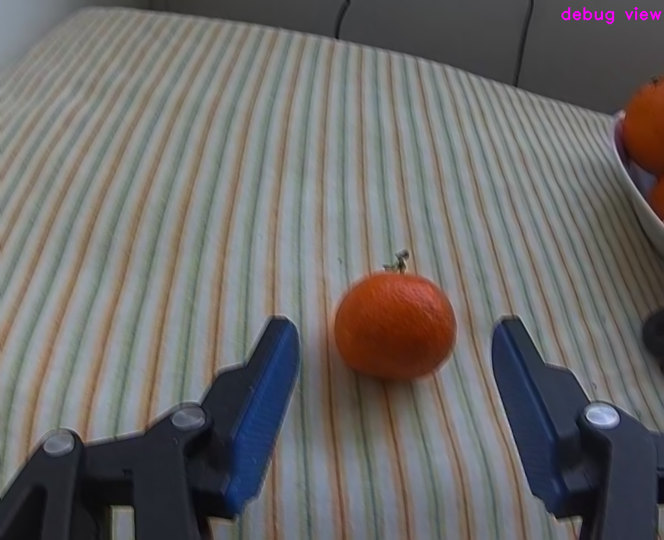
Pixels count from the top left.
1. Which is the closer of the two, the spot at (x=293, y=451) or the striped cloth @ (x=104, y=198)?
the spot at (x=293, y=451)
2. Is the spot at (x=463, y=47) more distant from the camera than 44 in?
nope
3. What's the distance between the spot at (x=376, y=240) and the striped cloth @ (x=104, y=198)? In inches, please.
roughly 4 in
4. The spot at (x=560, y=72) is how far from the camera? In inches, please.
roughly 18 in
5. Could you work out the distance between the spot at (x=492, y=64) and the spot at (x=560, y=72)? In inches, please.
roughly 4 in
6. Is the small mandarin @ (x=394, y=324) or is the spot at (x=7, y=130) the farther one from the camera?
the spot at (x=7, y=130)
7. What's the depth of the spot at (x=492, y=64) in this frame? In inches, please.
roughly 18 in
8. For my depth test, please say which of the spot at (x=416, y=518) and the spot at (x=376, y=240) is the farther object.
the spot at (x=376, y=240)
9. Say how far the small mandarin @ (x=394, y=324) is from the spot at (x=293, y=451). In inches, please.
roughly 2 in
